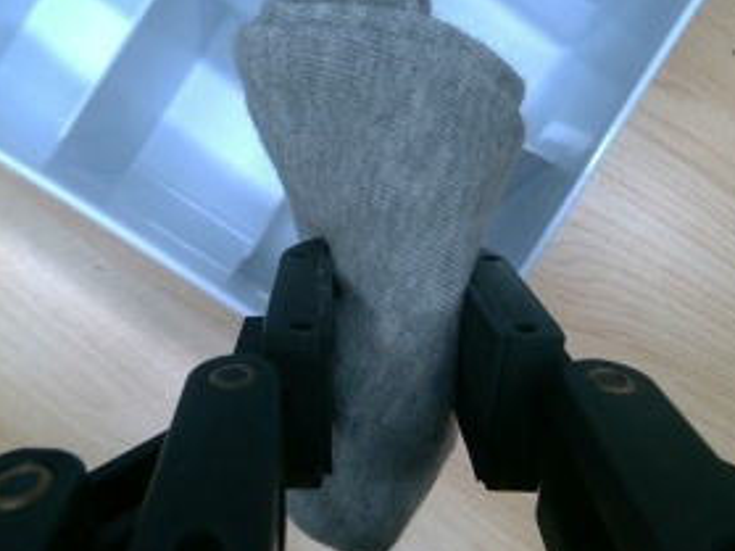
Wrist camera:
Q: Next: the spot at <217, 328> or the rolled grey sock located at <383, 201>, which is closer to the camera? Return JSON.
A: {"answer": "rolled grey sock located at <383, 201>"}
